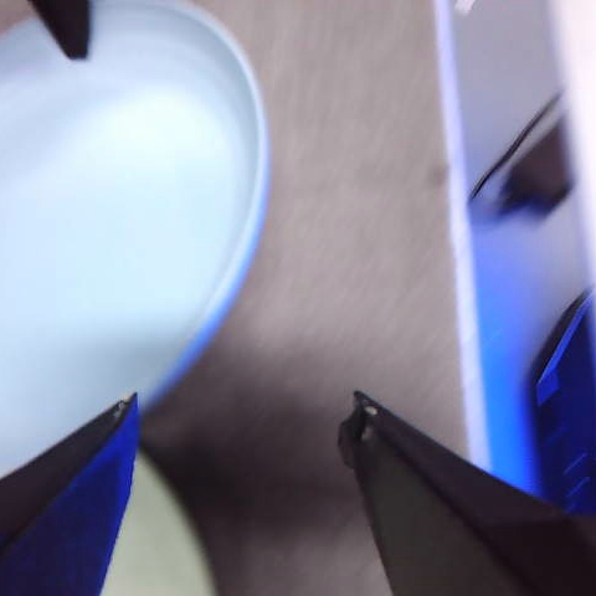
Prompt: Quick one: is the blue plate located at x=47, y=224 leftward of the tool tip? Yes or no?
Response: Yes.

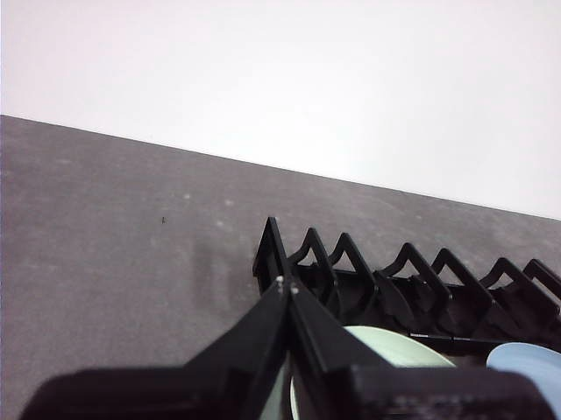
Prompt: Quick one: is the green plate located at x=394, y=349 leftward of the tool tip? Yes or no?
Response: No.

